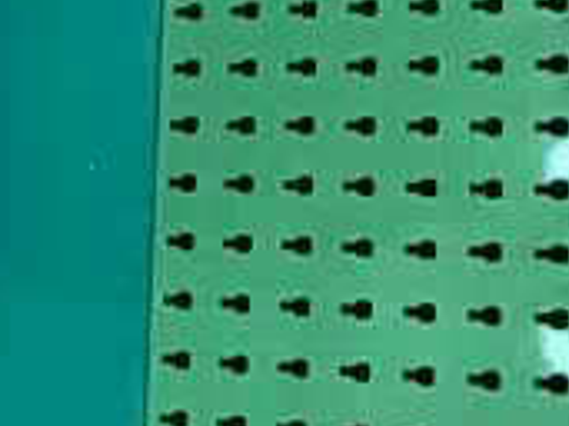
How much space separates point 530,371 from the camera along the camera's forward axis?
1.960 feet

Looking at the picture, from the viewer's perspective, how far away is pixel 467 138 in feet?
2.00

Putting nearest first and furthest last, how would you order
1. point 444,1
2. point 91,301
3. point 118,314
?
point 91,301, point 118,314, point 444,1

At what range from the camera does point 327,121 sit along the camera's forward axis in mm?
624

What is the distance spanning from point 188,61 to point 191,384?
0.29 metres

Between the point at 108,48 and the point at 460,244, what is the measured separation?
32.8 centimetres

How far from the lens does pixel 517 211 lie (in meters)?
0.60

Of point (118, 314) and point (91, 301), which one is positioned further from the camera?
point (118, 314)

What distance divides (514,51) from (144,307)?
15.03 inches

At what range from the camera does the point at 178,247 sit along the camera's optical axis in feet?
2.15

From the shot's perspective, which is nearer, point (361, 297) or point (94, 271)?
point (94, 271)

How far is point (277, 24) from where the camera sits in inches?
24.91

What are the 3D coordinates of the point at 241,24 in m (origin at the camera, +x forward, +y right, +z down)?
(0.636, -0.040, -0.169)

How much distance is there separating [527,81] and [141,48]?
1.069ft

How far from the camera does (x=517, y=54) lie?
60.5 centimetres

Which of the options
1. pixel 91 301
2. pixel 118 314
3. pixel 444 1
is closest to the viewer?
pixel 91 301

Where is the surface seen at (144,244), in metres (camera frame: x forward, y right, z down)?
(0.620, -0.122, 0.027)

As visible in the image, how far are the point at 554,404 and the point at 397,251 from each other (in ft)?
0.56

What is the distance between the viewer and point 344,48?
624 millimetres

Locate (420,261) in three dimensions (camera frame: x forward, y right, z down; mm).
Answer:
(609, 112, 39)

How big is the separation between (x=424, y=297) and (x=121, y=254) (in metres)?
0.25

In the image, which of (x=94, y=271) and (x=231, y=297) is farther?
(x=231, y=297)

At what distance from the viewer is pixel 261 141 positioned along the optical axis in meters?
0.63
